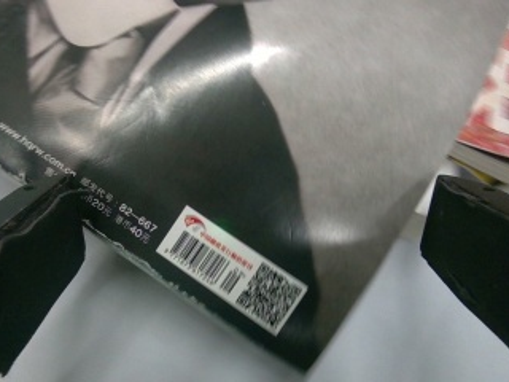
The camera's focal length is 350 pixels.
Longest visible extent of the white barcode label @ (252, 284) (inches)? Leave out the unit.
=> 1.4
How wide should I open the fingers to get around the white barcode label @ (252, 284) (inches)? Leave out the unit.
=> 0.5
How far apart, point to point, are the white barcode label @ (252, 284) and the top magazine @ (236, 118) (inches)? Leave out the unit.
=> 1.7
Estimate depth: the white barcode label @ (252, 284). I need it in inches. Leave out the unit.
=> 3.3
